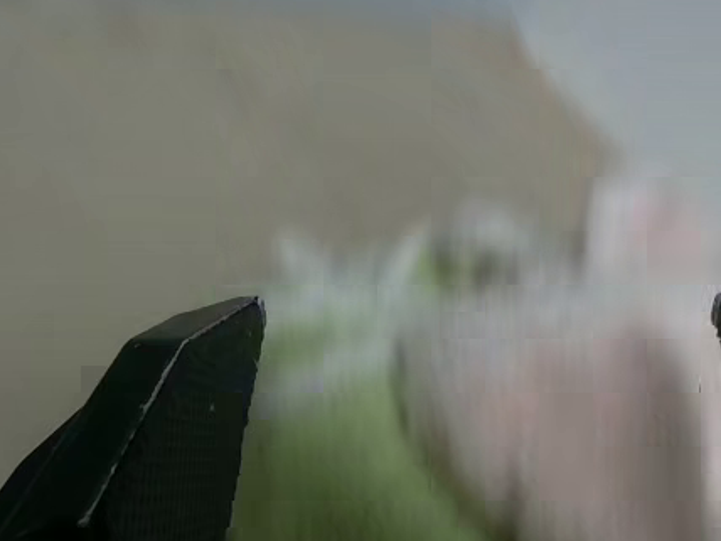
Compare the depth of pixel column 255, row 305 and pixel column 201, row 368. Which is farther? Tell me briefly. Answer: Pixel column 255, row 305 is the more distant one.
Please determine how far apart pixel column 460, row 536 and pixel column 255, row 305 are. No need to be exact. Tell me briefly. Answer: Estimated: 48 mm.
Is pixel column 460, row 536 less than 160 mm away from where the picture was taken? Write 1 for yes and 0 for no. Answer: 1
Quick one: depth of pixel column 246, row 88? No need to be exact. Tell me briefly. Answer: Estimated at 258 mm.
Say how much deeper pixel column 378, row 526 sits than pixel column 135, row 459. No need to be exact. Tell me briefly. Answer: Close to 36 mm.
How far is pixel column 453, row 280 from me, looking through this camera? No need to be exact. Tell me briefly. Answer: Close to 139 mm.
What distance is there between pixel column 246, row 88 and pixel column 201, row 368? No need to be exact. Tell me briefly. Answer: My estimate is 194 mm.
What's the length of the vector from pixel column 135, row 459 to pixel column 378, row 526? No need to be exact. Tell me briefly. Answer: It comes to 48 mm.
